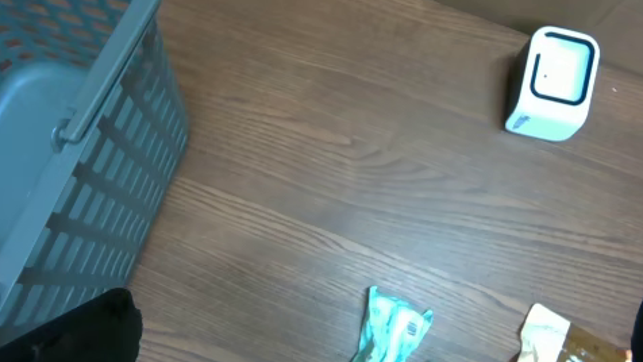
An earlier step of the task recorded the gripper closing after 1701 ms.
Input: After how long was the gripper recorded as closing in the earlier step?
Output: 1701 ms
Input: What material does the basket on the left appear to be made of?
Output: Plastic
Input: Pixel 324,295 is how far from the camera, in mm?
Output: Pixel 324,295 sits 514 mm from the camera.
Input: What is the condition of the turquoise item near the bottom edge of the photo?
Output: The turquoise item appears crumpled.
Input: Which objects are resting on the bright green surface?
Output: The surface is brown, not green.
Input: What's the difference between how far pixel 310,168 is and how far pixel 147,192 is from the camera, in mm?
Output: Along the viewing axis, pixel 310,168 lies beyond pixel 147,192 by 105 mm.
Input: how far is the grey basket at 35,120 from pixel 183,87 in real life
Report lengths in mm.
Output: Pixel 183,87 and the grey basket at 35,120 sit about 176 mm from each other.
